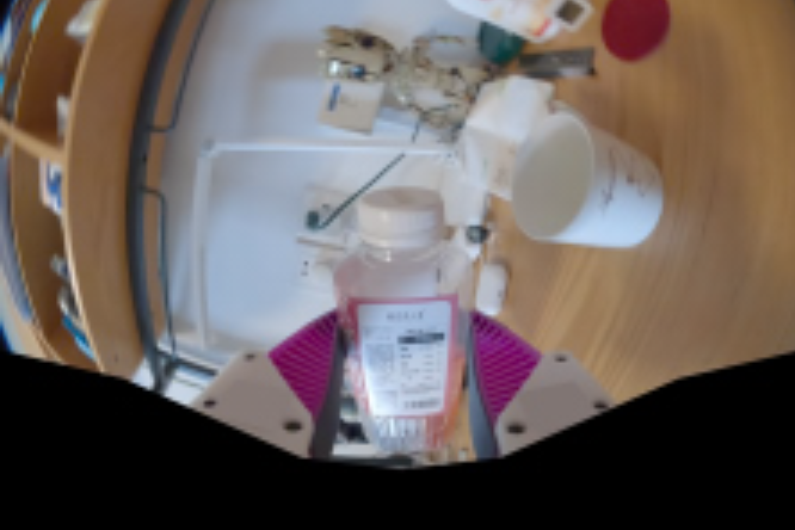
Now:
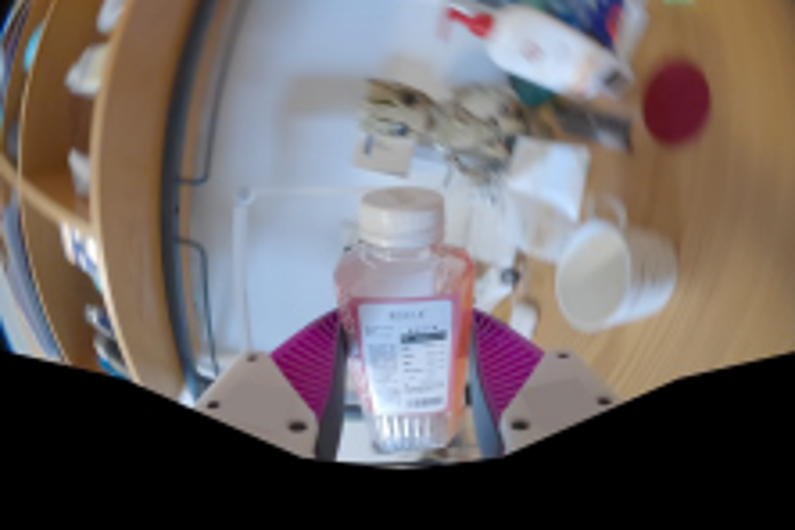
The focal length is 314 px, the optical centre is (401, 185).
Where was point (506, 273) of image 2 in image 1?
[473, 230]
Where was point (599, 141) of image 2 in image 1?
[563, 75]
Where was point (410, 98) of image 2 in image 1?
[368, 41]
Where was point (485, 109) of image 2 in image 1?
[448, 61]
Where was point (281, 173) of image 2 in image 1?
[248, 134]
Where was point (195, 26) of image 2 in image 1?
out of view
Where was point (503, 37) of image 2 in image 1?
out of view
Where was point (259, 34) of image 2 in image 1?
[239, 3]
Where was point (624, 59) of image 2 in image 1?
out of view
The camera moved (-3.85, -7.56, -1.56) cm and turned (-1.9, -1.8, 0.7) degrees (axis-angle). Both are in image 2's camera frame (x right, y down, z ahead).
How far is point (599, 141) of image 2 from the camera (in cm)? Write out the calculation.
Same point in image 1: (563, 75)
Lens distortion: too large to triangulate
Depth by eye ≈ 28.9 cm
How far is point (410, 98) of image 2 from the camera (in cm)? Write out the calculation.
Same point in image 1: (368, 41)
Lens distortion: too large to triangulate
Depth by eye ≈ 33.4 cm
